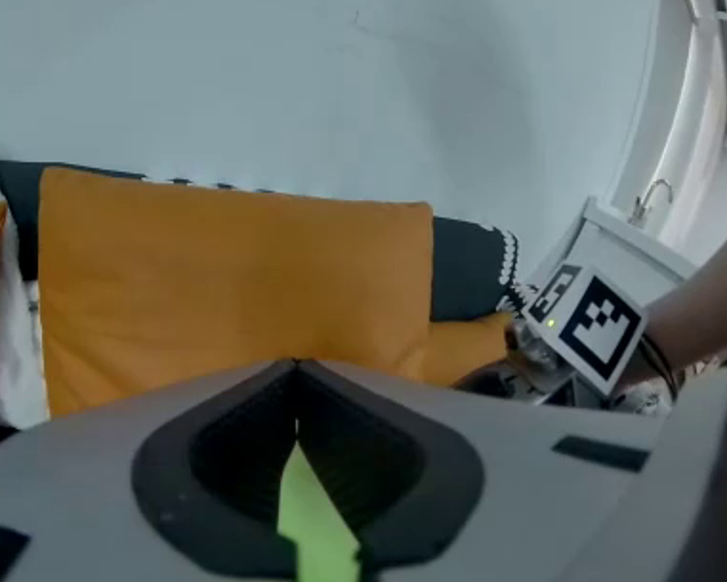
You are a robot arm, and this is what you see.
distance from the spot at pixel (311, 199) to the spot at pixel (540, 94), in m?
0.615 m
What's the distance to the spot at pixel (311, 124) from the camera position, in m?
0.385 m
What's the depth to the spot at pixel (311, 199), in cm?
34.3 cm
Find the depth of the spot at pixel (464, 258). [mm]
610 mm
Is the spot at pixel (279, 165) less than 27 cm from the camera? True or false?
False
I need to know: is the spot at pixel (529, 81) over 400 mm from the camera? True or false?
True
